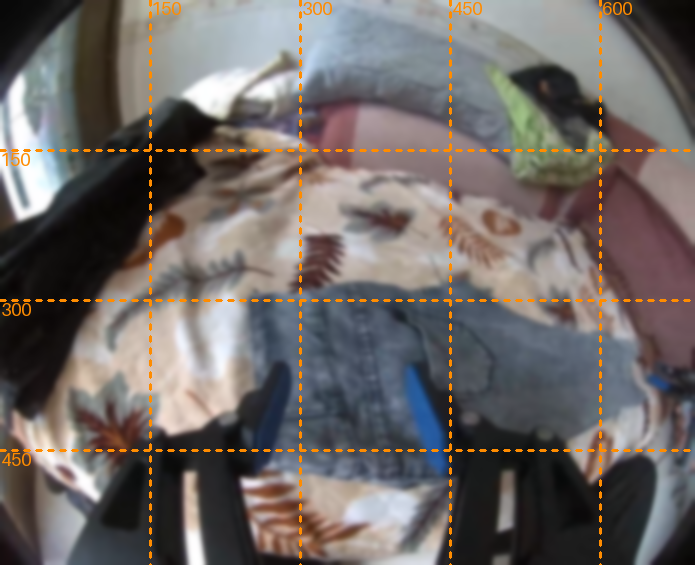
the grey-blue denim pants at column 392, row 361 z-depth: 0.228 m
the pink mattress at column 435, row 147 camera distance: 0.590 m
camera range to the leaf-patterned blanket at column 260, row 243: 0.340 m
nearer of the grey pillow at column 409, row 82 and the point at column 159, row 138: the point at column 159, row 138
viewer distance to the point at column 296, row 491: 0.175 m
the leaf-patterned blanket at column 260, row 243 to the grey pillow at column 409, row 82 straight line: 0.534 m
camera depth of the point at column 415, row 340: 0.254 m
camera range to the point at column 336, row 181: 0.538 m
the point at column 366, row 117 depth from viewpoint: 0.556 m
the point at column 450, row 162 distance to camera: 0.607 m
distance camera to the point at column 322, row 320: 0.248 m
